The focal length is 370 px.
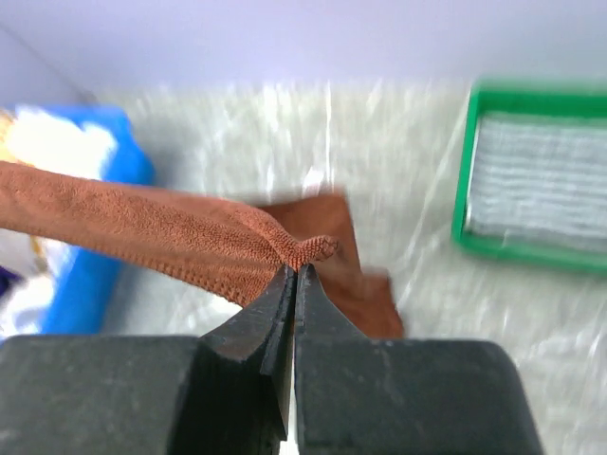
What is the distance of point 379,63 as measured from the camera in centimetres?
59.4

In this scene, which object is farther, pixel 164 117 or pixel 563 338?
pixel 164 117

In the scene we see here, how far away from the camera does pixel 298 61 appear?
625 mm

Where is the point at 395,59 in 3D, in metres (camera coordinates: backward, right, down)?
(-0.579, 0.131, -0.261)

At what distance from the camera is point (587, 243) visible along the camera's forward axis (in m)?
0.446

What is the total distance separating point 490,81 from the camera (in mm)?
580

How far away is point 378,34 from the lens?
21.38 inches

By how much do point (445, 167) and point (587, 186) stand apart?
0.179m

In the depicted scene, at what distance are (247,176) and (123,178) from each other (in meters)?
0.200

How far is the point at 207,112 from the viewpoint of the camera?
72.4cm

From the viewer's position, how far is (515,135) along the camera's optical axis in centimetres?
51.9

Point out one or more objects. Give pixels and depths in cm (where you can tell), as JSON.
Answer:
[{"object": "green tray", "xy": [459, 213], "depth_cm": 46.8}, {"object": "brown towel", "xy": [142, 223]}]

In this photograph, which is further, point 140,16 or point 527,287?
point 140,16

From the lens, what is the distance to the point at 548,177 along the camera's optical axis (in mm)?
490

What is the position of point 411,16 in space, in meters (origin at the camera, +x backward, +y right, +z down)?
(-0.504, 0.137, -0.286)

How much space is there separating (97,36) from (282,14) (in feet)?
1.199

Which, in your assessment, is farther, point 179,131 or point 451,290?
point 179,131

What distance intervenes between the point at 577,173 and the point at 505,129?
108 mm
